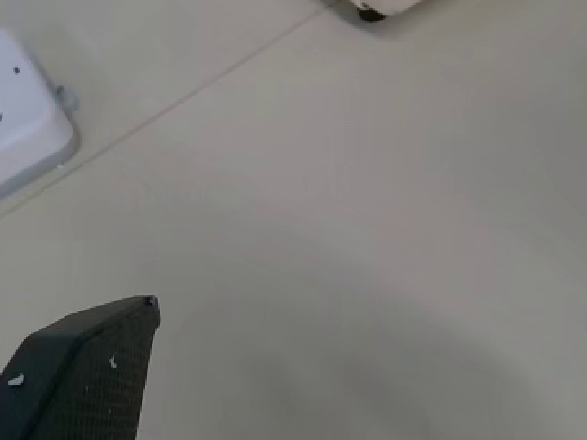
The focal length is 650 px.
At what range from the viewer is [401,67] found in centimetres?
30.5

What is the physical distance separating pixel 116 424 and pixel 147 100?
0.271 meters

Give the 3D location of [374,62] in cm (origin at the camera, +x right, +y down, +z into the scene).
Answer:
(3.9, -7.4, 31.1)

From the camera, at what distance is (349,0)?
1.124 ft

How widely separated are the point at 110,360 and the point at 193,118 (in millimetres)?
247

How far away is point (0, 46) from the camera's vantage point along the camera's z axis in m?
0.340

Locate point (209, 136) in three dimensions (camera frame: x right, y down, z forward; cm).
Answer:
(-3.9, -3.9, 30.9)

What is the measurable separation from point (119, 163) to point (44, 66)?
100mm

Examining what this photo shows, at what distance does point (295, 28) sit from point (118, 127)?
0.341 feet

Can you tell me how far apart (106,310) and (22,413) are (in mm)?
29

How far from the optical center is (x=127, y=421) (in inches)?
3.42

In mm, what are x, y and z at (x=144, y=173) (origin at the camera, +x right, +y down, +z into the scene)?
(-69, -21, 305)

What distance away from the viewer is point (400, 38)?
31.7 centimetres

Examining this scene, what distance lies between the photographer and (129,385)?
0.291ft

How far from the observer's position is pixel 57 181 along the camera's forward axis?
31.4cm

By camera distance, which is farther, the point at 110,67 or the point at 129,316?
the point at 110,67

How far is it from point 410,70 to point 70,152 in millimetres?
165

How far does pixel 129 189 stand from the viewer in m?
0.300

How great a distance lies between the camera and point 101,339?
8.0 centimetres
